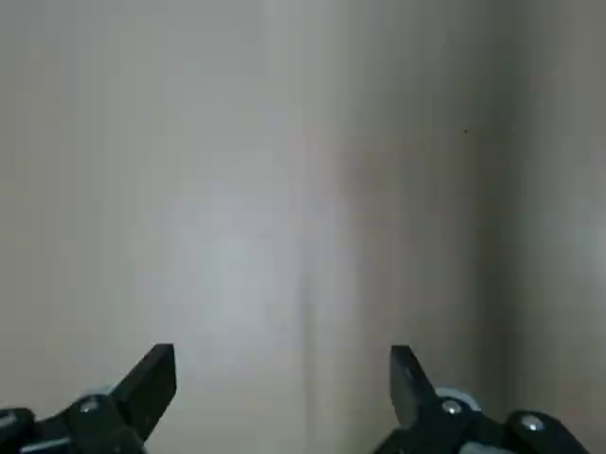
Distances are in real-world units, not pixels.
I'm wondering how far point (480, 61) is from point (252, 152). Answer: 39.0cm.
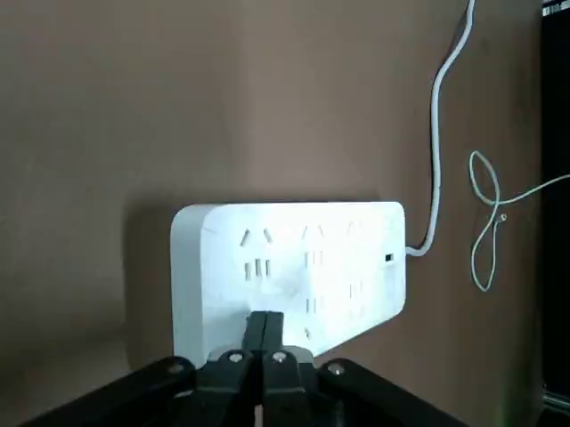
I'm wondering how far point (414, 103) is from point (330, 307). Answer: 25.1cm.
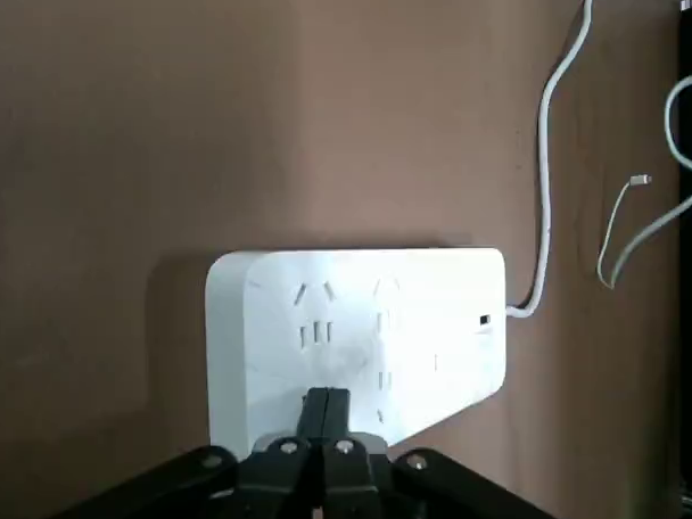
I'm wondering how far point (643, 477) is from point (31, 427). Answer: 87.5cm.
